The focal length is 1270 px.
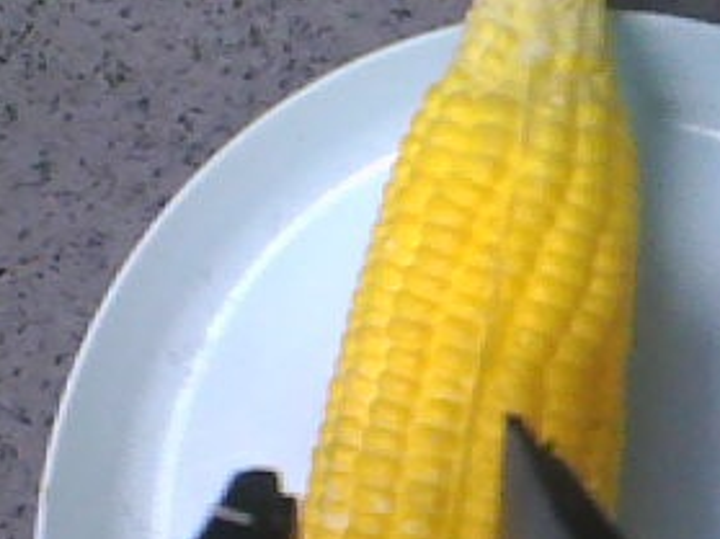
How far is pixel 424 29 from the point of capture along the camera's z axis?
243 millimetres

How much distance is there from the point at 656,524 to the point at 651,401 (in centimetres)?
2.1

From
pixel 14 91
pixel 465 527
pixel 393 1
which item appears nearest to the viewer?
pixel 465 527

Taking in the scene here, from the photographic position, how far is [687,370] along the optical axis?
0.217 meters

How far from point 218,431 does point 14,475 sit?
0.047m

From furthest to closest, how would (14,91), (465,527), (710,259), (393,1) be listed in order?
(14,91) → (393,1) → (710,259) → (465,527)

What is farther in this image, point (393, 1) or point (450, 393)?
point (393, 1)

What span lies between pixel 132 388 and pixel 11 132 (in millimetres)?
68

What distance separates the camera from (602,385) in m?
0.179

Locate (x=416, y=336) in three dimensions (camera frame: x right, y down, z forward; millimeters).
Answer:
(8, 10, 182)

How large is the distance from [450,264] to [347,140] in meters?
0.052

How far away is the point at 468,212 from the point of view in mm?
188

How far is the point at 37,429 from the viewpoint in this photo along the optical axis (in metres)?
0.258

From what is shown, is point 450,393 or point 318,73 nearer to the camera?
point 450,393

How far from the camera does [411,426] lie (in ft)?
0.576

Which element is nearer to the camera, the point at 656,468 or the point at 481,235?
the point at 481,235

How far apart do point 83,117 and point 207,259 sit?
0.165 ft

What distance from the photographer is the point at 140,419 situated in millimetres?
239

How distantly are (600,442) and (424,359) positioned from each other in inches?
1.07

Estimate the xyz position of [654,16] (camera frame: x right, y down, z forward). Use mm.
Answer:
(49, -42, 208)

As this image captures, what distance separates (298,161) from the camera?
23.1cm

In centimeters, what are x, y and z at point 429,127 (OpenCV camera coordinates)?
(1.1, -2.2, 19.6)

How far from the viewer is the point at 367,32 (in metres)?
0.247
